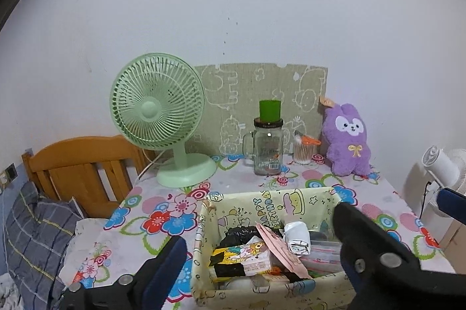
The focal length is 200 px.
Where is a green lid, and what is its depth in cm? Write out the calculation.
Pixel: (270, 108)
Endpoints: (259, 110), (280, 110)
Size in the image = 280 − 259 = 21 px
Physical size ≈ 4.8 cm
Distance from the camera = focal length × physical size ÷ size in the image = 200 × 4.8 ÷ 21 = 45.7 cm
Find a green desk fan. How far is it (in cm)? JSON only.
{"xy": [156, 97], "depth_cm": 32.4}
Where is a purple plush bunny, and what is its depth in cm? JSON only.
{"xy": [343, 127], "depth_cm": 51.2}
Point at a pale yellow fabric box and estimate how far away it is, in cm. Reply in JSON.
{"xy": [274, 302], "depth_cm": 16.7}
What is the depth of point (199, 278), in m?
0.17
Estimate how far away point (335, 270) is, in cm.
20.6
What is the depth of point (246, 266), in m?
0.20
